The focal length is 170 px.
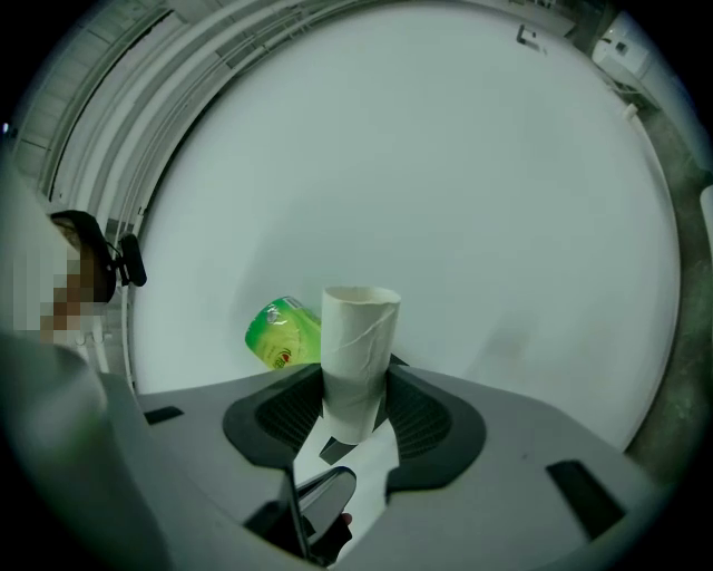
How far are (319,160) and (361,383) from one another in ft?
1.183

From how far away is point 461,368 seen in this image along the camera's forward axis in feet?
0.642

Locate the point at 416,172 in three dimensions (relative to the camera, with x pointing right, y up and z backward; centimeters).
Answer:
(9.8, 17.4, -23.2)

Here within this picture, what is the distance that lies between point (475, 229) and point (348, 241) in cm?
19.0

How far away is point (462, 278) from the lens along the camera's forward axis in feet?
0.675

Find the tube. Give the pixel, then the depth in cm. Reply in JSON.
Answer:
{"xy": [359, 358], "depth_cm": 8.8}

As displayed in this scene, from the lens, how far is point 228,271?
316 mm

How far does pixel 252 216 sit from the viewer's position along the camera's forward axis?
311 mm

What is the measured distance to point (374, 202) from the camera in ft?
0.807

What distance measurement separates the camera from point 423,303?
21.8 cm

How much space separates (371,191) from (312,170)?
0.133m

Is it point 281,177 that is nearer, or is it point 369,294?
point 369,294

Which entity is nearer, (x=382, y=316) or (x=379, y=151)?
(x=382, y=316)

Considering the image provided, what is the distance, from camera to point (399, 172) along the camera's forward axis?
0.785 ft

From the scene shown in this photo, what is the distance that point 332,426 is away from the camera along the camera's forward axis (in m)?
0.101

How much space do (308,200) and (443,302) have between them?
0.913 ft

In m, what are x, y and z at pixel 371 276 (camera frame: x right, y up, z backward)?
(0.024, 0.007, -0.239)

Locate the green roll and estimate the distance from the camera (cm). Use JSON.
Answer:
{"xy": [281, 334], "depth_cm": 17.2}

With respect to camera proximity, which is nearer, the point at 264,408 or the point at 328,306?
the point at 264,408
